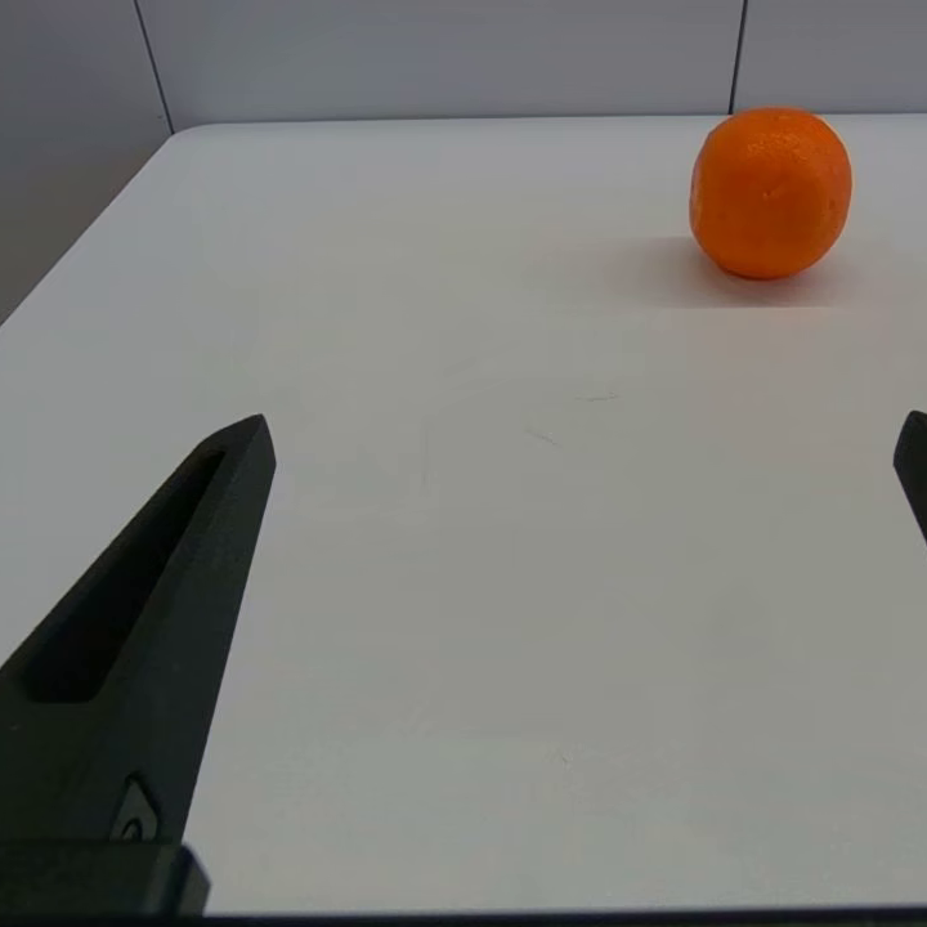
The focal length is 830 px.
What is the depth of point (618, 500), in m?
0.29
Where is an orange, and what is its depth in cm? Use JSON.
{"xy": [770, 169], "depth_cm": 36.0}
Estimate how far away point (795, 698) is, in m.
0.23
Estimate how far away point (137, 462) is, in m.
0.31
